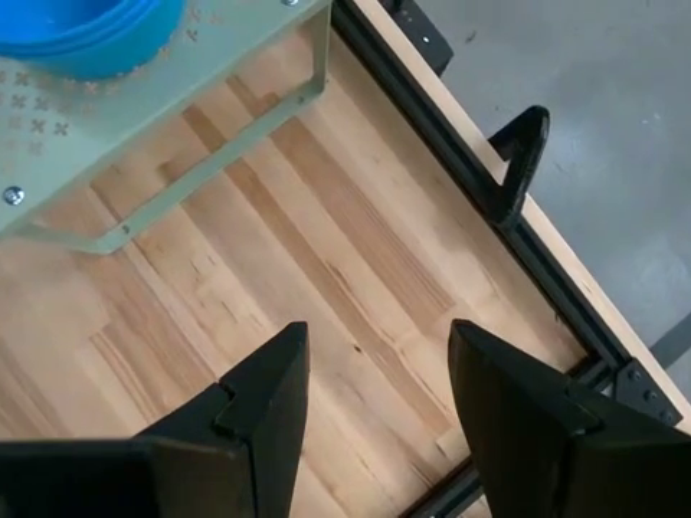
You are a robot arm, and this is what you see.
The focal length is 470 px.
1. Teleop check — nudging the hand 0.1 m forward, would it still be short of the black frame rail near (608,367)?
Yes
2. In the image from the wrist camera, what shift lines the gripper up on the black frame rail near (608,367)? Tell me briefly.
Move 0.202 m right and 0.152 m down to align with the black frame rail near (608,367).
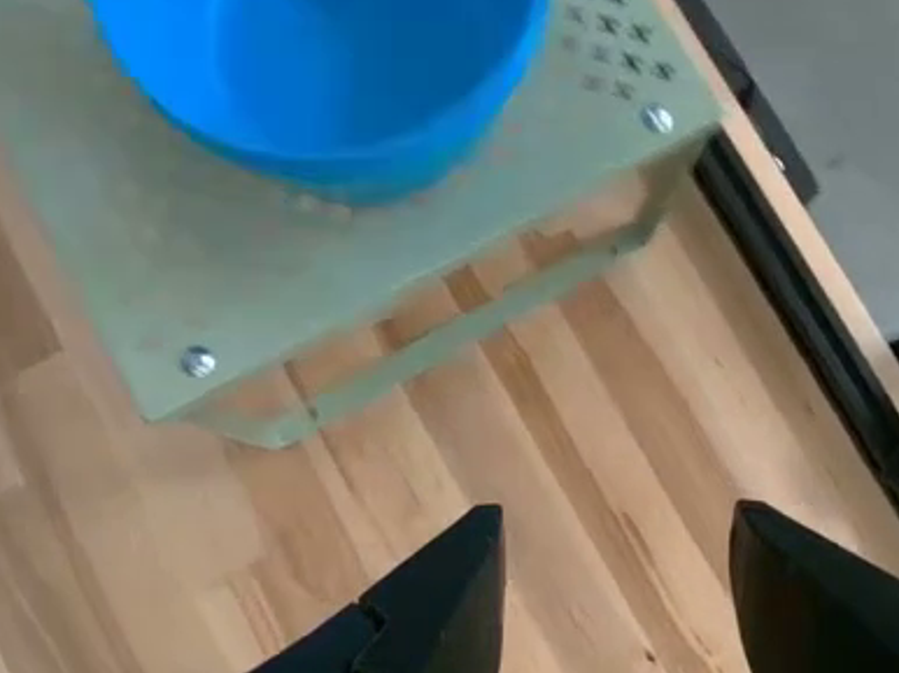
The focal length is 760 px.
3. Teleop check — nudging the hand 0.26 m forward, would it still be short of the blue bowl near (341,80)?
No
4. In the image from the wrist camera, what shift lines the gripper up on the blue bowl near (341,80)? Tell me briefly.
Move 0.077 m left and 0.068 m up to align with the blue bowl near (341,80).
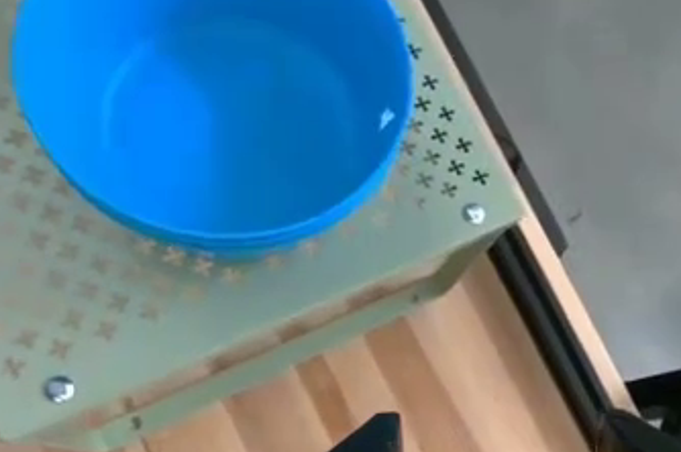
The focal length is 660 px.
5. Teleop check — nudging the hand 0.36 m forward, would it still be short of the blue bowl near (213,70)?
No
6. In the image from the wrist camera, what shift lines the gripper up on the blue bowl near (213,70)? Tell me briefly.
Move 0.097 m left and 0.059 m up to align with the blue bowl near (213,70).
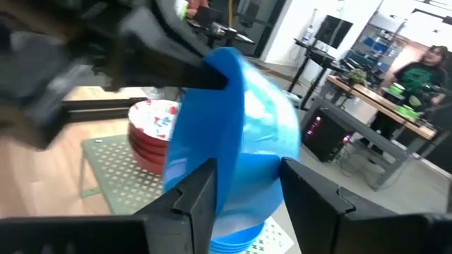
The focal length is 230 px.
7. In the image from the wrist camera, what shift lines the gripper up on the blue bowl near (236,127)? Tell me briefly.
Move 0.008 m left and 0.020 m up to align with the blue bowl near (236,127).
